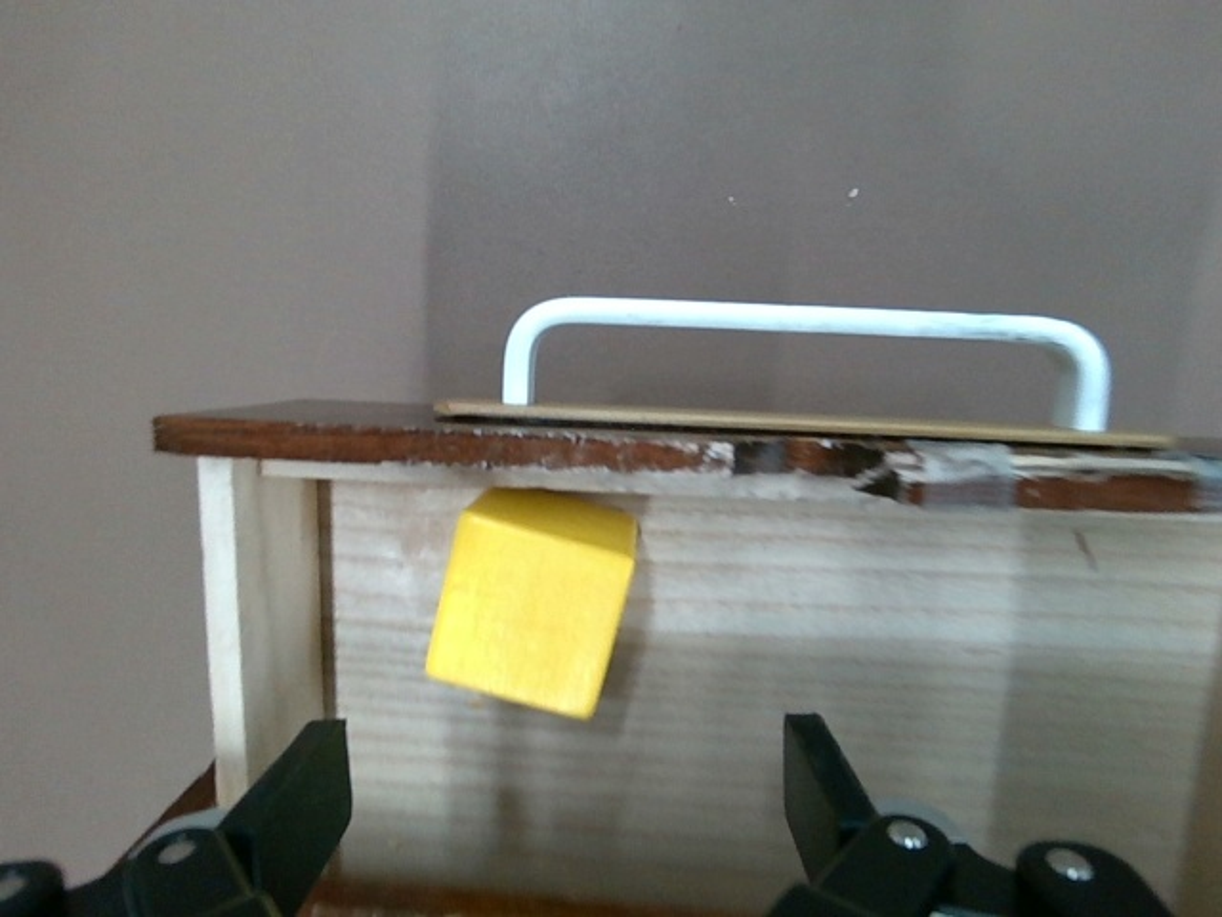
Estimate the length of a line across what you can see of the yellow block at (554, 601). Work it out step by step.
Physical span ≈ 4.8 cm
Opposite edges: (447, 575), (619, 618)
Span in pixels = √((619 - 447)² + (618 - 575)²) = 177 px
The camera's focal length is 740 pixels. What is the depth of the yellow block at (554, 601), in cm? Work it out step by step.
Depth = focal length · physical span / span in pixels = 740 · 4.8 / 177 = 20.1 cm
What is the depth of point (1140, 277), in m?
0.332
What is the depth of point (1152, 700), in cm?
24.8
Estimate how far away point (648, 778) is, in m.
0.262
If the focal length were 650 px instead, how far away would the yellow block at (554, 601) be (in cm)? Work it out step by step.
Depth = focal length · physical span / span in pixels = 650 · 4.8 / 177 = 17.6 cm
